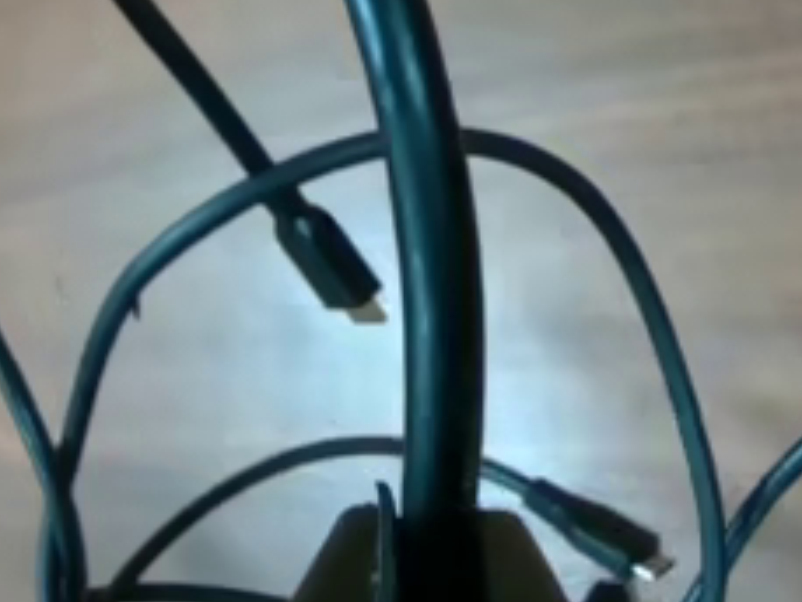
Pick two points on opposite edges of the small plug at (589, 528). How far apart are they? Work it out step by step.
Real size ≈ 5.5 cm
Edge pixels: (527, 494), (668, 572)
Size in the image = √((668 − 527)² + (572 − 494)²) = 161 px
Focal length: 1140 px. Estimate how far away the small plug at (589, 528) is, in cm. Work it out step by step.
Distance from the camera = focal length × real size / size in the image = 1140 × 5.5 / 161 = 38.9 cm
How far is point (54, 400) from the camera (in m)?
0.55
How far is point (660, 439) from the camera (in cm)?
38.3
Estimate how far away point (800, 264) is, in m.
0.38
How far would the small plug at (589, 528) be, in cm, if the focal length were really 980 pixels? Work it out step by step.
Distance from the camera = focal length × real size / size in the image = 980 × 5.5 / 161 = 33.5 cm
